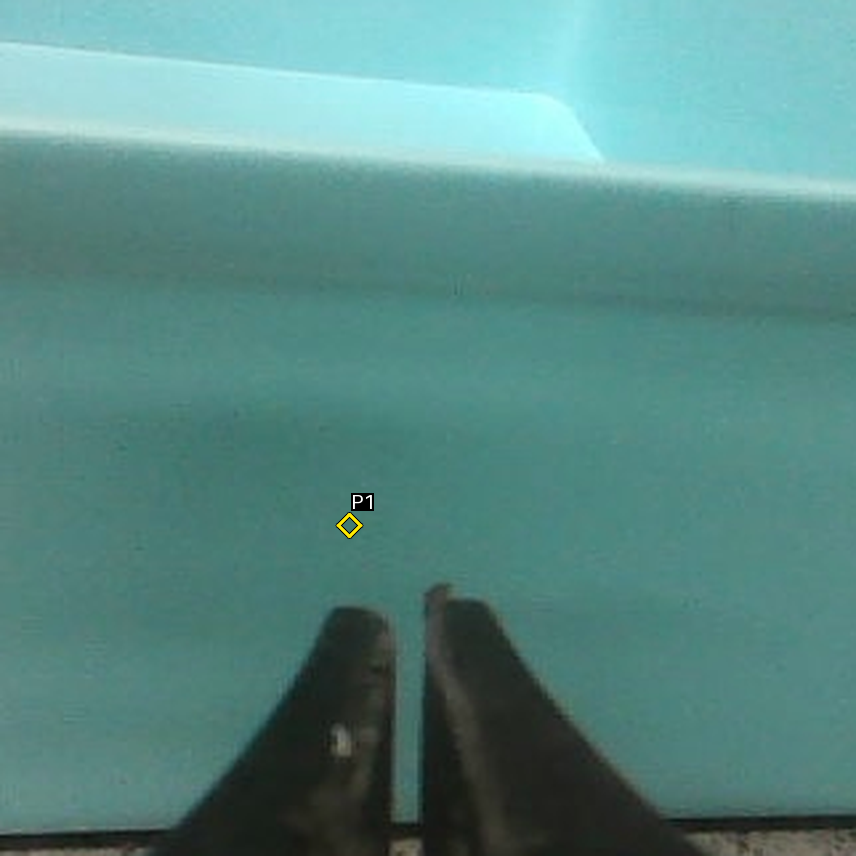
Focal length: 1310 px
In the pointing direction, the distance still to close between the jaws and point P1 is 4 centimeters.
